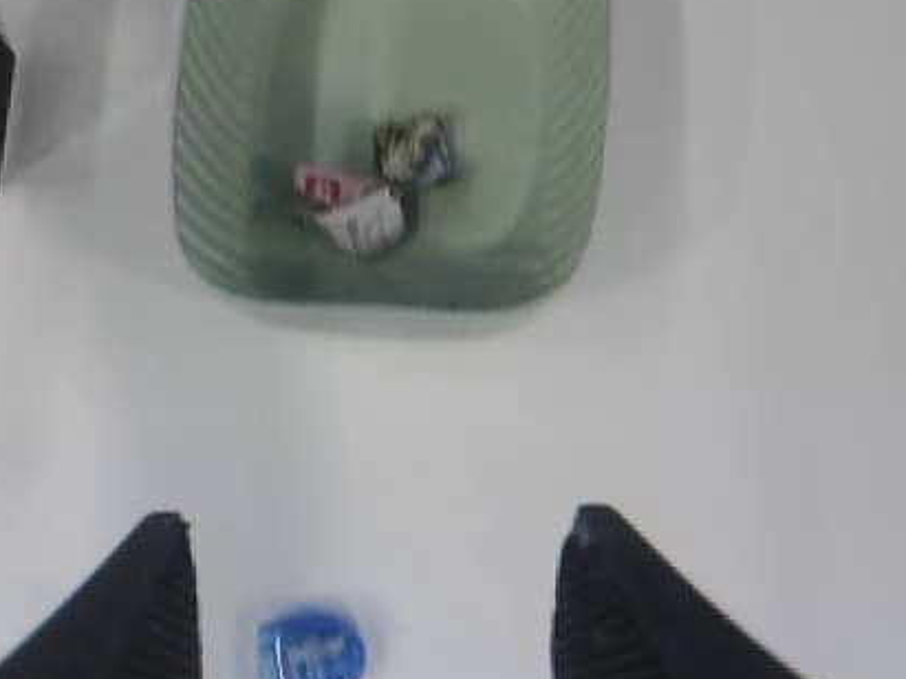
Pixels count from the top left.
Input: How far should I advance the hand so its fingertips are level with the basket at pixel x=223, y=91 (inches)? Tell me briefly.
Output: About 13.7 inches along the axis.
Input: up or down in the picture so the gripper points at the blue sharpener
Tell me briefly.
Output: Down.
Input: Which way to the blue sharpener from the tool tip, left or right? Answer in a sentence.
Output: For the blue sharpener, it's left.
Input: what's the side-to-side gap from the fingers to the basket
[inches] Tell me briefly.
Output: 2.1 inches left to line up with the basket.
